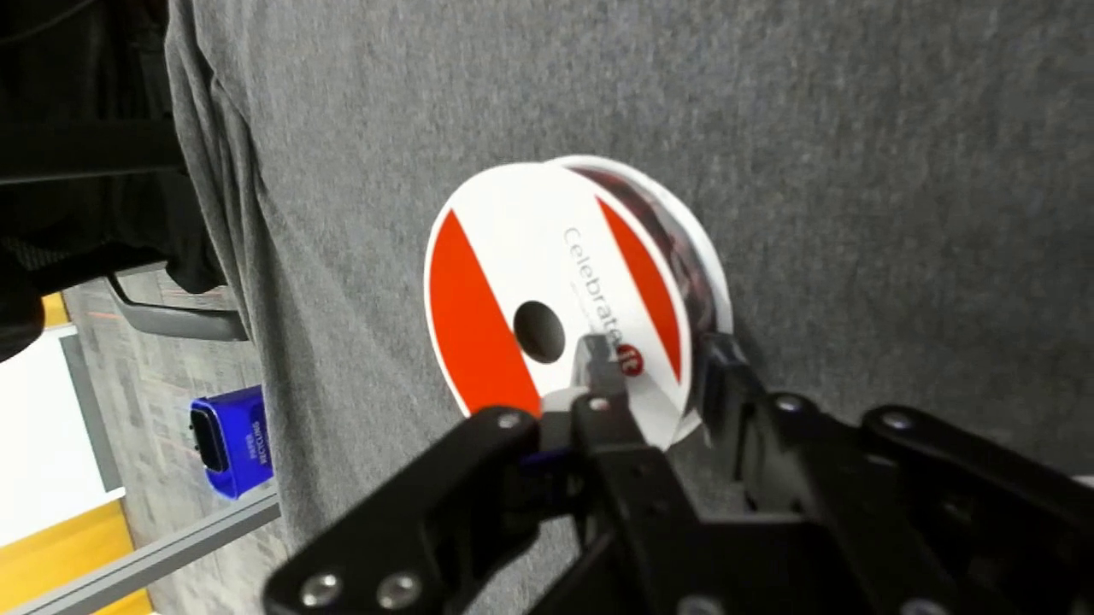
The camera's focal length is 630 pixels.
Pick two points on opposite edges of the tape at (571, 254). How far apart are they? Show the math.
Actual size ≈ 9.8 cm
Edge pixels: (425, 268), (732, 319)
Size in the image = √((732 - 425)² + (319 - 268)²) = 311 px
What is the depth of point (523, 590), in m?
0.268
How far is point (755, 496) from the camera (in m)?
0.136
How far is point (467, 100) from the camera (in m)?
0.217
